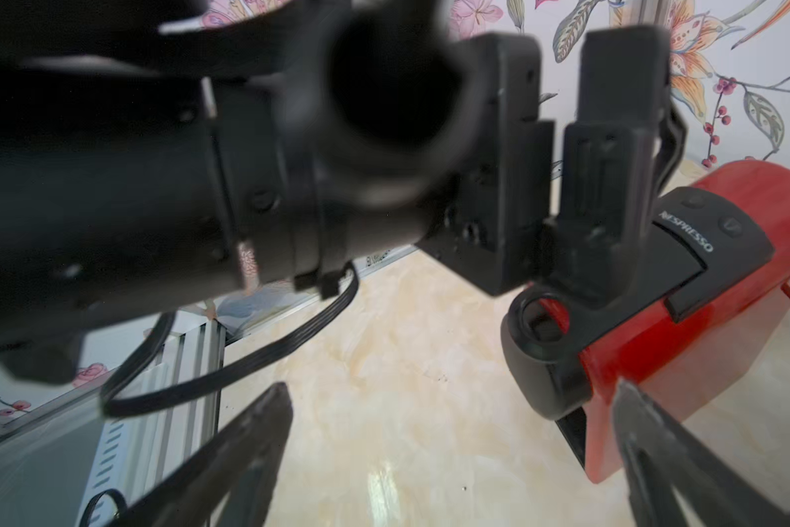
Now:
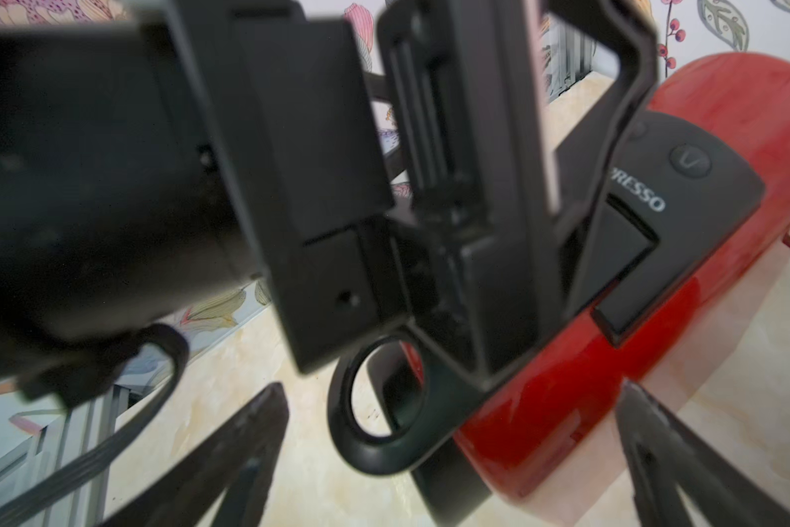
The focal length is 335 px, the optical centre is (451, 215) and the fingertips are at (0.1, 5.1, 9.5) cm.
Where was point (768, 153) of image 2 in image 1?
[779, 230]
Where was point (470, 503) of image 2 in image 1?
[579, 396]
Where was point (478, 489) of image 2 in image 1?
[585, 389]
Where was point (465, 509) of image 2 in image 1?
[578, 396]
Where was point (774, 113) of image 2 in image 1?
[786, 206]
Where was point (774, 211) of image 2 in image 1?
[778, 267]
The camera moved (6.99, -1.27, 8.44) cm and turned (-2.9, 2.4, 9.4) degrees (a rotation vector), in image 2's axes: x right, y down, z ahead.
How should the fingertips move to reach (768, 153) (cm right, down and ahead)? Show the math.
In image 1: (779, 230)
Lens distortion: small, but non-square pixels can throw off triangulation
Depth by eye ≈ 11.0 cm
Right of the camera ≈ 10.5 cm
Down from the camera ≈ -1.9 cm
Offset = (right, down, depth) − fingertips = (10.5, -1.9, 11.0) − (0.1, 5.1, 9.5) = (10.4, -7.0, 1.5) cm
If I closed now, would that point be between the fingertips? no
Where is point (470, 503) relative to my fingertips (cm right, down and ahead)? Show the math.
In image 1: (579, 396)
Lens distortion: small
With the camera's turn undone = (579, 396) rotated by (2.9, -2.4, -9.4) degrees = (586, 351)
Shift in y = 351 − 503 = -152 px
Pixels from centre = 351 − 215 = 136 px
Depth = (focal length × move down − pixels from centre × move ahead) / shift = (335 × (-1.27) − 136 × 8.44) / (-152) = (-425.45 − 1147.84) / (-152) = -1573.29 / (-152) = 10.4 cm
Right of the camera ≈ 0.6 cm
Down from the camera ≈ 8.4 cm
Offset = (right, down, depth) − fingertips = (0.6, 8.4, 10.4) − (0.1, 5.1, 9.5) = (0.5, 3.3, 0.9) cm
If I closed now, would that point be between the fingertips? no
